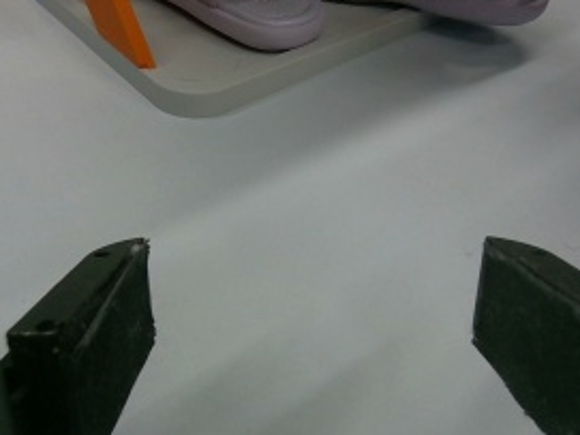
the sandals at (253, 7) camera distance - 22.4 centimeters
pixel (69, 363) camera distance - 6.1 centimeters
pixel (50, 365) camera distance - 6.1 centimeters
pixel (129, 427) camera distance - 11.6 centimeters
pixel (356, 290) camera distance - 15.3 centimeters
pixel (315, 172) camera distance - 18.9 centimeters
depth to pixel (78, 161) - 17.7 centimeters
